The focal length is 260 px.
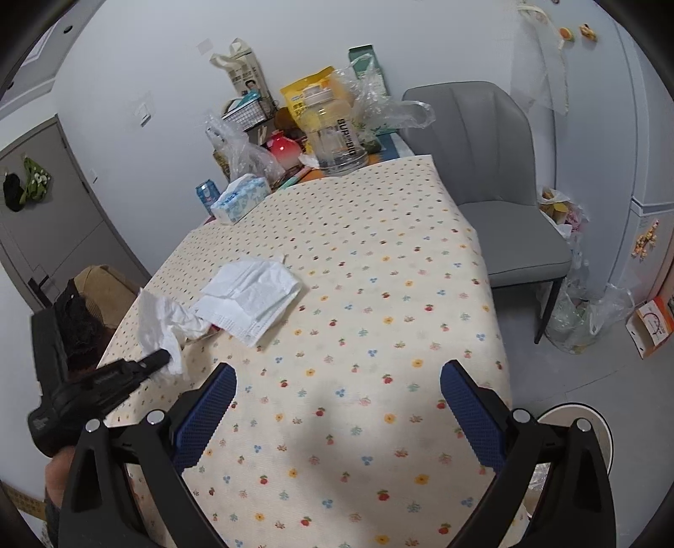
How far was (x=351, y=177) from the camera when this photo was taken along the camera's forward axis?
0.530m

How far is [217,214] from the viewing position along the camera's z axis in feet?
1.923

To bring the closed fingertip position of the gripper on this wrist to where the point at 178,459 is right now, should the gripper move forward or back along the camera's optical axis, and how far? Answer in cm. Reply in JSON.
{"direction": "back", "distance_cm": 7.4}

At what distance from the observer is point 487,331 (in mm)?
184

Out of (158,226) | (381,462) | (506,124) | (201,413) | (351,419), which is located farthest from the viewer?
(158,226)

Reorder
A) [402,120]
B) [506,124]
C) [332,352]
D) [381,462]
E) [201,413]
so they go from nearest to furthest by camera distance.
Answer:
[201,413], [381,462], [332,352], [402,120], [506,124]

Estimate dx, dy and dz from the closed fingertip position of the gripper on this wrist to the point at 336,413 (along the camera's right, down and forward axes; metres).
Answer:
(-0.002, 0.057, 0.050)

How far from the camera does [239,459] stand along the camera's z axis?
0.170 meters

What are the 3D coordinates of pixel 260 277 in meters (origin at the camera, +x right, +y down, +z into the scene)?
(-0.084, -0.013, 0.275)

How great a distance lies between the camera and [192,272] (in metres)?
0.473

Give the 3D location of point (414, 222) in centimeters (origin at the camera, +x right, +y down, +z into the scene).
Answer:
(10.3, -8.8, 32.4)

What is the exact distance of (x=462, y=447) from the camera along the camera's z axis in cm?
12.9

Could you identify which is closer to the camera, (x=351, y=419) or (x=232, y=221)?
(x=351, y=419)

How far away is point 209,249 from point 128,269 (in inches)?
62.22

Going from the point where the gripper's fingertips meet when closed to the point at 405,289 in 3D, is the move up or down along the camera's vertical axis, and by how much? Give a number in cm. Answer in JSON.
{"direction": "up", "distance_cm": 3.6}

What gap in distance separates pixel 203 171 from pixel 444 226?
1.199m

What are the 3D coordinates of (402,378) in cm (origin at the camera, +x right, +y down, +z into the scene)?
(5.0, 6.7, 18.3)

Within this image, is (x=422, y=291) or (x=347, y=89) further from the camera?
(x=347, y=89)

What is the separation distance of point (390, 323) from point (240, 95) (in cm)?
102.9

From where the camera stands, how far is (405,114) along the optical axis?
1.644ft

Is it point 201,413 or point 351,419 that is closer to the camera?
point 201,413

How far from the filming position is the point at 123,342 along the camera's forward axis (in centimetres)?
39.4

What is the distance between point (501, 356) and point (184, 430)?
0.686 ft

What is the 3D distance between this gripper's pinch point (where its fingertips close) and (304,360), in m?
0.106

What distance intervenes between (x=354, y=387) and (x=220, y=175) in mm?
1216

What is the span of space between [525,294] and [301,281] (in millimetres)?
1101

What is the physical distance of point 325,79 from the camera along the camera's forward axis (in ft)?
1.876
